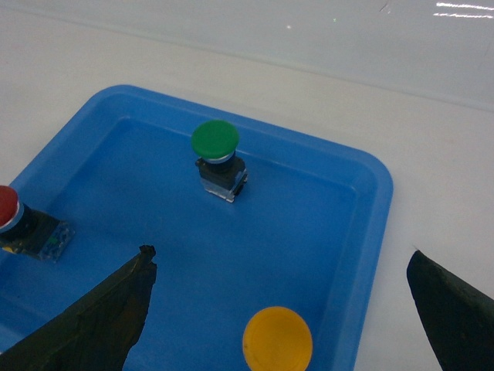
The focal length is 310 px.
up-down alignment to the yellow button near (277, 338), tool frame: Down by 3.4 inches.
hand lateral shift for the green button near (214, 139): Left by 1.7 inches.
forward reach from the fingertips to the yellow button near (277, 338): 1.2 inches.
